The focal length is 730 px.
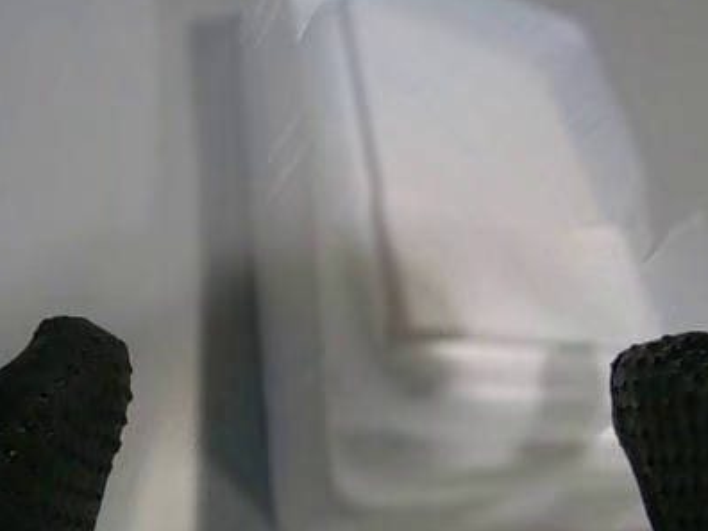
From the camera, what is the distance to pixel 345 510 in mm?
117

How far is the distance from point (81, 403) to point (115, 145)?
77 millimetres

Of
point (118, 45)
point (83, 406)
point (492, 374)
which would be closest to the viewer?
point (83, 406)

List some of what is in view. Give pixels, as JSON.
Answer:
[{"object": "shallow white rectangular plastic tray", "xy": [440, 326]}]

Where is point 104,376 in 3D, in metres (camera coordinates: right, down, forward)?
(-0.031, 0.014, 0.087)

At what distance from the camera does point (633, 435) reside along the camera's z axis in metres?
0.094

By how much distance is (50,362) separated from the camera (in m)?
0.079

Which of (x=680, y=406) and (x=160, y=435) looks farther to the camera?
(x=160, y=435)

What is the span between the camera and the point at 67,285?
0.400ft

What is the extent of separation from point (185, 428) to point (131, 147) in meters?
0.060

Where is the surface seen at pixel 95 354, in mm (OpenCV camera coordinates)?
(-31, 11, 86)

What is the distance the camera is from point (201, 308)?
5.13 inches

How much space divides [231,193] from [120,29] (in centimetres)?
4.9

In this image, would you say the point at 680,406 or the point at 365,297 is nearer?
the point at 680,406

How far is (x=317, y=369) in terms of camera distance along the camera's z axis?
0.120 meters

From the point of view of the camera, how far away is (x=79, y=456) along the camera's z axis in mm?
79

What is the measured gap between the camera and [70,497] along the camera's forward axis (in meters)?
0.075
